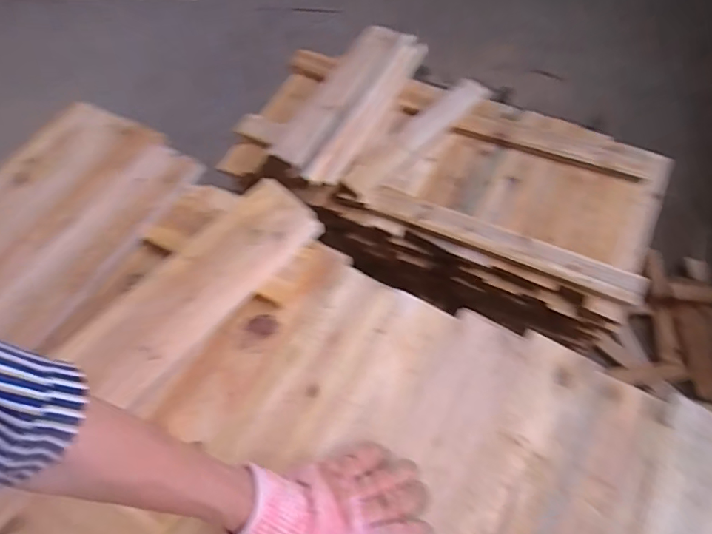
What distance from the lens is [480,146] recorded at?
1.174 metres

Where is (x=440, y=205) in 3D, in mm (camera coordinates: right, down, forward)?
(200, -144, 1089)

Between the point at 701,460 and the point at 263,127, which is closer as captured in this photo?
the point at 701,460

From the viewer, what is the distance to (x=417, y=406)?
1.676 ft

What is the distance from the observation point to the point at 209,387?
1.743ft

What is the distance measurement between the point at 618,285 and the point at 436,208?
0.414 meters

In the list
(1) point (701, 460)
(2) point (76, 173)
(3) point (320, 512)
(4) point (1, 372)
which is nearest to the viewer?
(4) point (1, 372)

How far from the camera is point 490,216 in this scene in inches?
41.74

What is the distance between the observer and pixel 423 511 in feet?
1.487

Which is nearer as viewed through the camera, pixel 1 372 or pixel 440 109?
pixel 1 372

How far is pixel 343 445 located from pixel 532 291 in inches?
26.93

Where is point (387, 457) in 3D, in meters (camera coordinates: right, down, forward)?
(0.032, 0.196, 0.474)

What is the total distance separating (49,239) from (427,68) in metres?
2.410

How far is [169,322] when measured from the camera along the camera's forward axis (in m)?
0.506

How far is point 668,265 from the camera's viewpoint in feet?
6.424

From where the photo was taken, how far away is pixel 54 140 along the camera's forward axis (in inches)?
26.51

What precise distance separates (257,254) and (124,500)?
29.2cm

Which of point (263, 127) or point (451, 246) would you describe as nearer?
point (451, 246)

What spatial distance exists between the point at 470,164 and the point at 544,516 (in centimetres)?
86.7

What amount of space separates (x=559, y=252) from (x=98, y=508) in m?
0.920

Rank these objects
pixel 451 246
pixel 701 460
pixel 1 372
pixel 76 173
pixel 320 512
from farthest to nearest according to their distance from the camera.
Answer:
pixel 451 246 → pixel 76 173 → pixel 701 460 → pixel 320 512 → pixel 1 372

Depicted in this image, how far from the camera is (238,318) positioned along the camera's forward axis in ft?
1.857

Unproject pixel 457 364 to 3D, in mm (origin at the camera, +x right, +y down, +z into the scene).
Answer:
(116, 113, 531)
